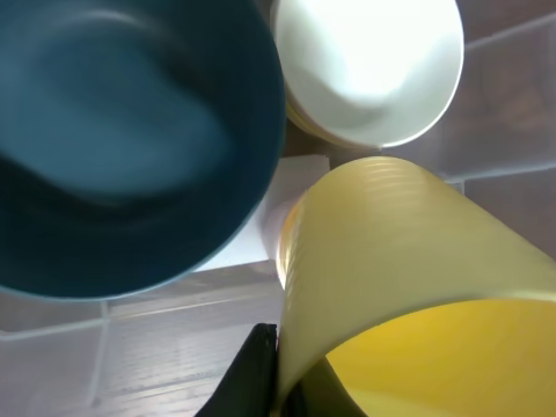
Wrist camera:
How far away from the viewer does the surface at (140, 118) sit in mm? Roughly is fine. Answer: about 217 mm
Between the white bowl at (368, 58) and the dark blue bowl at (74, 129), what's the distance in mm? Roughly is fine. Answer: about 192 mm
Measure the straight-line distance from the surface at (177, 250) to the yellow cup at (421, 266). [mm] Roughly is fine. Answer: about 137 mm
